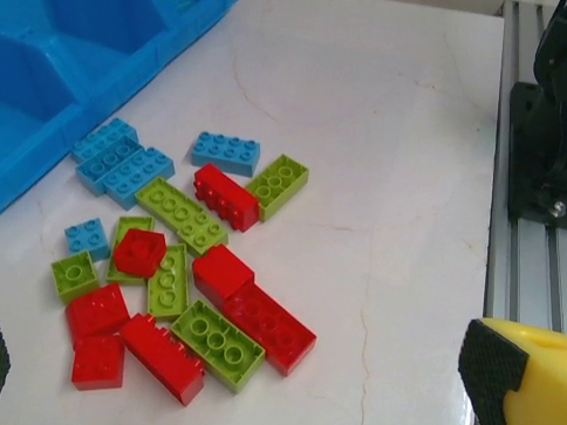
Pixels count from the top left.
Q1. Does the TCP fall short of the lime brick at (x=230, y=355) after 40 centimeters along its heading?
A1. No.

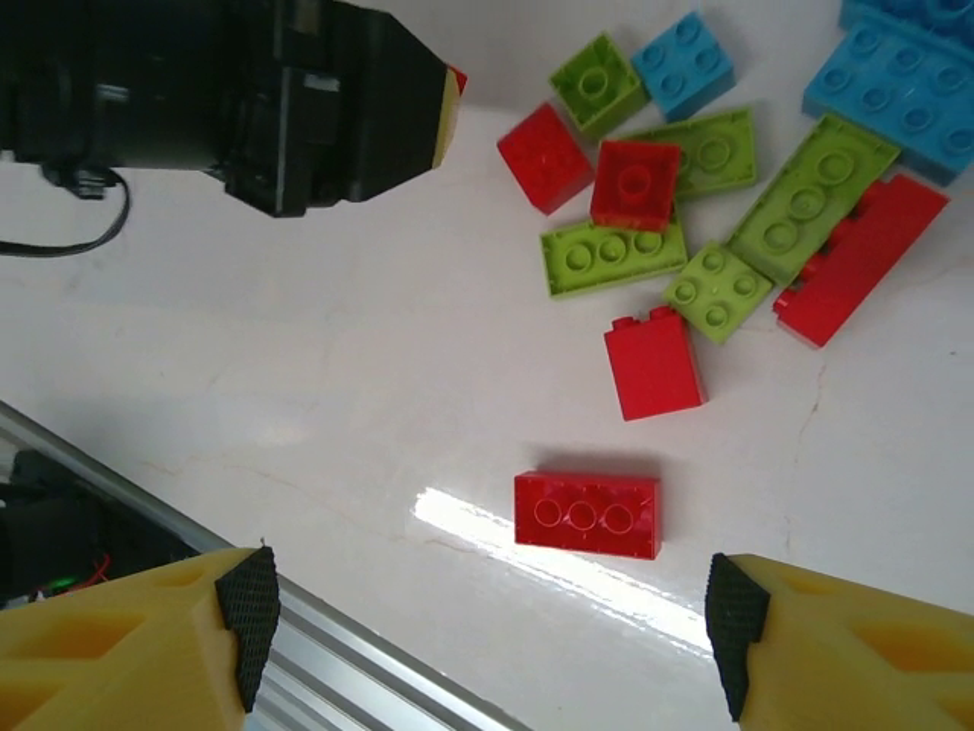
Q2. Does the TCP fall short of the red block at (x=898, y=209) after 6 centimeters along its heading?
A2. Yes.

